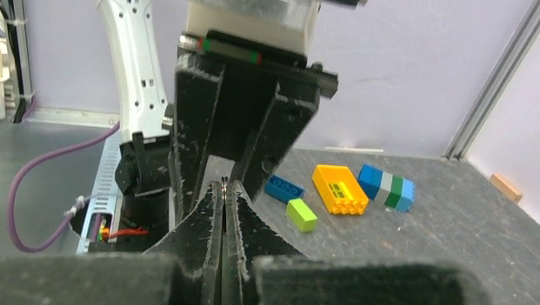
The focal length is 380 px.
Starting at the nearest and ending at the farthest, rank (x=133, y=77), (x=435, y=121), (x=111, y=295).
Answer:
(x=111, y=295) < (x=133, y=77) < (x=435, y=121)

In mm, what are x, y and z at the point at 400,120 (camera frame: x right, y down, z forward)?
(307, -77, 932)

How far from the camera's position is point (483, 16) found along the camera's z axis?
82.0cm

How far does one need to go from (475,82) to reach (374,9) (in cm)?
32.8

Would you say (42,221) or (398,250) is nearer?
(42,221)

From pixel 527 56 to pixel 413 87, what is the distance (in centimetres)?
23.6

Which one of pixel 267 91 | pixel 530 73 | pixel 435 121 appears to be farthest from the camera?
pixel 435 121

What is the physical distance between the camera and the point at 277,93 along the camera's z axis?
169mm

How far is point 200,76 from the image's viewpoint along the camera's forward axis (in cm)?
16.2

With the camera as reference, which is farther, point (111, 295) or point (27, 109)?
point (27, 109)

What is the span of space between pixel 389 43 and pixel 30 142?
0.72m

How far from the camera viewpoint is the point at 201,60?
164 mm

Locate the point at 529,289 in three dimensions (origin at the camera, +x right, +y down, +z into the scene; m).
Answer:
(0.391, 0.209, 0.619)

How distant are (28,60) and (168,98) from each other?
0.874ft

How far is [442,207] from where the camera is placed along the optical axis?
75.7 centimetres

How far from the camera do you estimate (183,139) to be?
0.18 m

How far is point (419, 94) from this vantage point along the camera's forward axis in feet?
2.95

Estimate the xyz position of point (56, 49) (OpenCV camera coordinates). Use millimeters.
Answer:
(-402, -194, 660)

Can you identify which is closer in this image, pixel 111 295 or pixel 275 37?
pixel 111 295

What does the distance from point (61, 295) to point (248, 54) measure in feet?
0.49

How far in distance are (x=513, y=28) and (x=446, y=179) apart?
1.157ft

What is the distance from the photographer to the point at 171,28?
0.68 m

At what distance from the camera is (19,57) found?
632mm
